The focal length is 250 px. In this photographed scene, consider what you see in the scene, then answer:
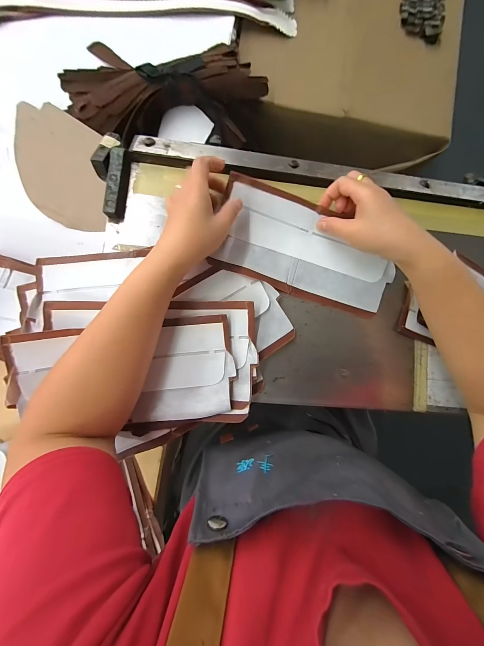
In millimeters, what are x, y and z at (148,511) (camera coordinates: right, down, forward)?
(-149, 299, 402)

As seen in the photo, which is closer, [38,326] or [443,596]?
[443,596]

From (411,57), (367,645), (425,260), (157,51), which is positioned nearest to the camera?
(367,645)

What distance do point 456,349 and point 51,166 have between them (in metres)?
0.641

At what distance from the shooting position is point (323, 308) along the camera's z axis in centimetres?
32.5

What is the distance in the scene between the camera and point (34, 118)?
42.9 cm

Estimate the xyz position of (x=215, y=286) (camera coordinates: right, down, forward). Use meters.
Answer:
(-0.031, -0.043, 0.299)

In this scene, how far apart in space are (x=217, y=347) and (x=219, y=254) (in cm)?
11.3

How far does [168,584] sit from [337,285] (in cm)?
31.7

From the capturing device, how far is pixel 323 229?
312 mm

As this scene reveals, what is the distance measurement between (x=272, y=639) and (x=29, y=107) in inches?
28.25

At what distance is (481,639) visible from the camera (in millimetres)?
134

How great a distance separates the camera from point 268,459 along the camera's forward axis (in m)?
0.248

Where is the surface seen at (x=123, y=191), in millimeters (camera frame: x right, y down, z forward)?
(-143, -159, 307)

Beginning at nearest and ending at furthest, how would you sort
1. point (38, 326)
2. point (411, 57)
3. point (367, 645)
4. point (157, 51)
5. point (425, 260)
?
point (367, 645) < point (425, 260) < point (38, 326) < point (157, 51) < point (411, 57)

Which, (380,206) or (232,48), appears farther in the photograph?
(232,48)

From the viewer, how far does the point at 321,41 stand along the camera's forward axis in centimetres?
49.6

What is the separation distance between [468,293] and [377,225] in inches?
4.18

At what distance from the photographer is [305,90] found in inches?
19.32

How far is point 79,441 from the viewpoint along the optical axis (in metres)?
0.237

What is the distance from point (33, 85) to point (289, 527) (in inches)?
28.62

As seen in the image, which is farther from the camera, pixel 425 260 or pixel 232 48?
pixel 232 48

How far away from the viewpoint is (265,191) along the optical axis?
1.002 ft
